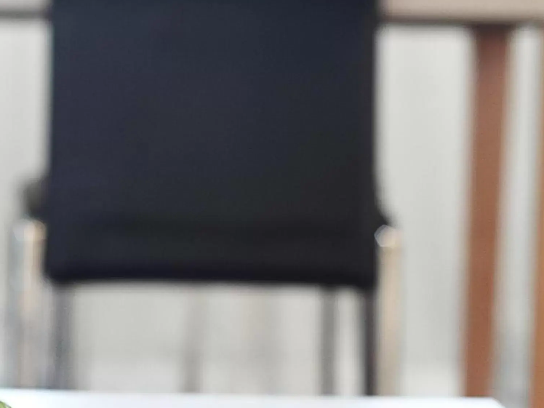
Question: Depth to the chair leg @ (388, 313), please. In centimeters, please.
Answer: 267.6

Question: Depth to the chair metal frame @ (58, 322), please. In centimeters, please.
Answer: 289.4

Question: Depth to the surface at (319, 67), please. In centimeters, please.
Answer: 259.6

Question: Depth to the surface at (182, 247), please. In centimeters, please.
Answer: 262.1

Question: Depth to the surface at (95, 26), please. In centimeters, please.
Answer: 258.9

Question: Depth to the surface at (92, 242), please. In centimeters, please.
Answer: 260.9

